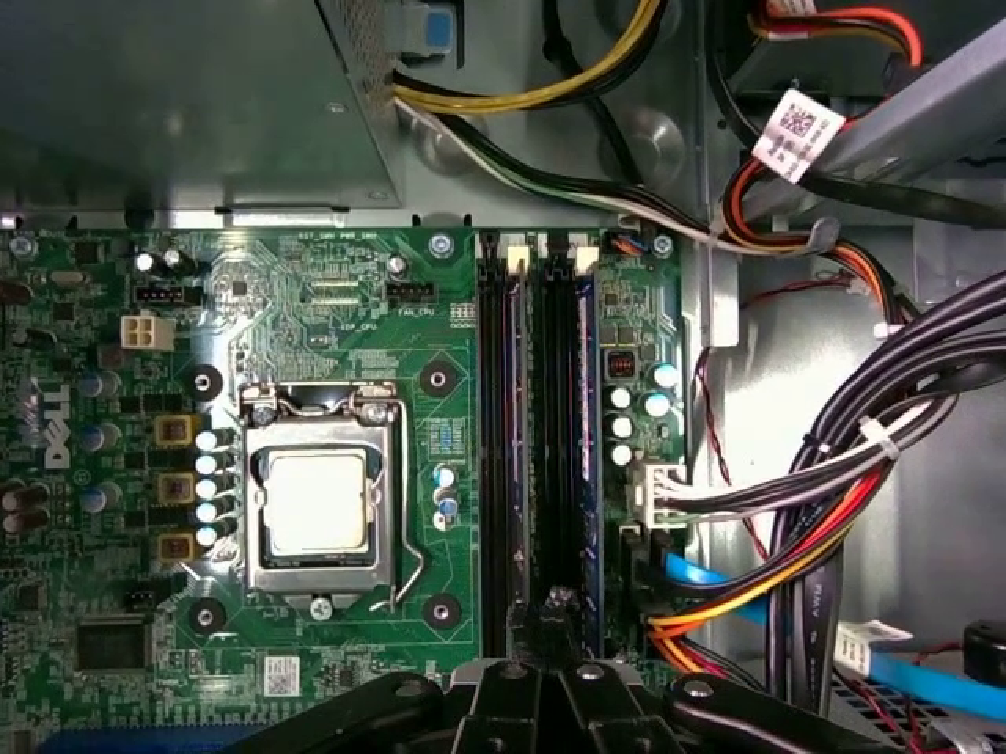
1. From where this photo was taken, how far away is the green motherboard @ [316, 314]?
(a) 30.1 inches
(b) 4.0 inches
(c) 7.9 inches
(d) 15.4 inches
(c) 7.9 inches
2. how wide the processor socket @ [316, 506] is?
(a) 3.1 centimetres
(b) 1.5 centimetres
(a) 3.1 centimetres
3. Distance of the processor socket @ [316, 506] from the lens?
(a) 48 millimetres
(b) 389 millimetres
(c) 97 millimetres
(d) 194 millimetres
(d) 194 millimetres
